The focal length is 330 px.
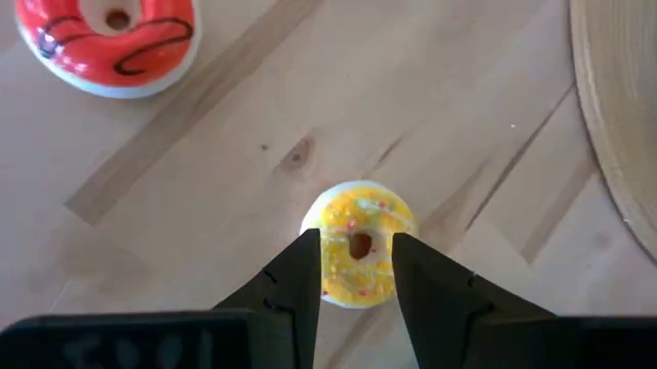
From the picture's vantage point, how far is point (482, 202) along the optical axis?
180 mm

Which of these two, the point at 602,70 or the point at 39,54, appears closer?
the point at 39,54

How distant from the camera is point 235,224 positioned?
143 mm

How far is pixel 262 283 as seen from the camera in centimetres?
6.9

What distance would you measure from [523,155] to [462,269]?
0.460 feet

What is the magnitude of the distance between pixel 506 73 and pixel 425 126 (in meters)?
0.063

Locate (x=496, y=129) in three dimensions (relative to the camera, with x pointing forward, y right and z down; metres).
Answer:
(0.184, 0.092, -0.032)

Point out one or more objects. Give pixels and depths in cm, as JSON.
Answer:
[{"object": "small yellow donut", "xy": [357, 251], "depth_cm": 13.9}]

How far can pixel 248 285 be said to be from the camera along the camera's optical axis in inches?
2.66

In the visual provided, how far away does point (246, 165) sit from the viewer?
0.475 feet

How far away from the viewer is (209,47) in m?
0.142

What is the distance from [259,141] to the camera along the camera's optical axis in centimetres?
14.7

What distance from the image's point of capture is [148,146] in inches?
5.28

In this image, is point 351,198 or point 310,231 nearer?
point 310,231

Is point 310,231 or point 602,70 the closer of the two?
point 310,231

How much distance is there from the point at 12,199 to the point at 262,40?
4.50 inches

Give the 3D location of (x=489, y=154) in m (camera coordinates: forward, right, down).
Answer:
(0.182, 0.087, -0.018)

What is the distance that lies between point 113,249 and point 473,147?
176 mm
